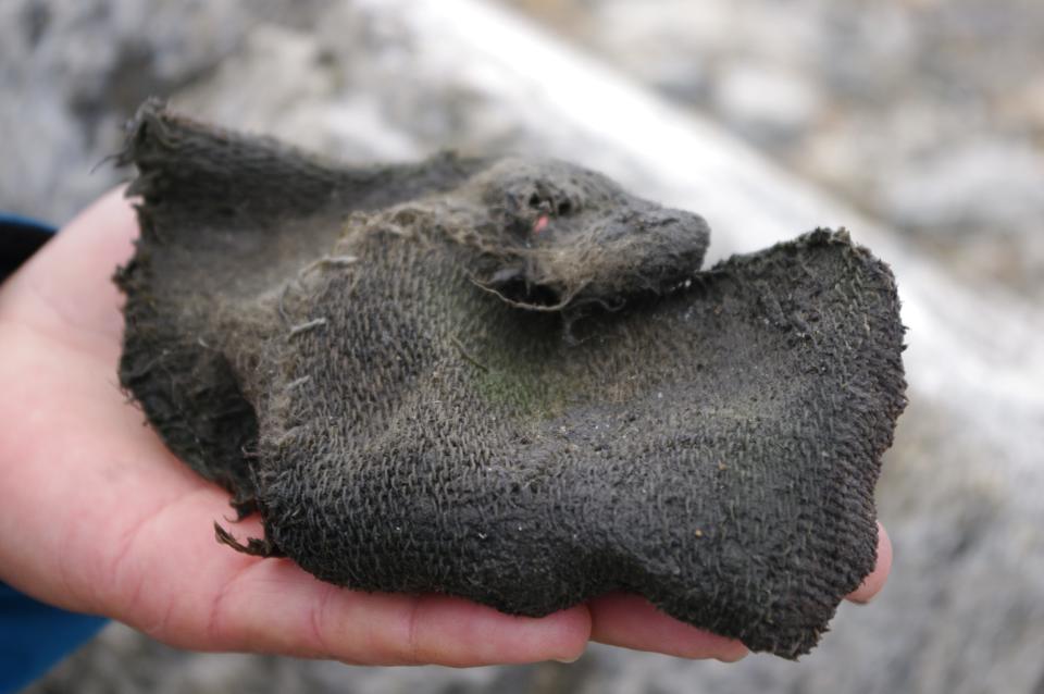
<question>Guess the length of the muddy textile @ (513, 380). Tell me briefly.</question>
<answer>close to 15.5 centimeters</answer>
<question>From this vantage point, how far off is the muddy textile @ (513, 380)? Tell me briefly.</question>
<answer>I'd estimate 29.1 centimeters.</answer>
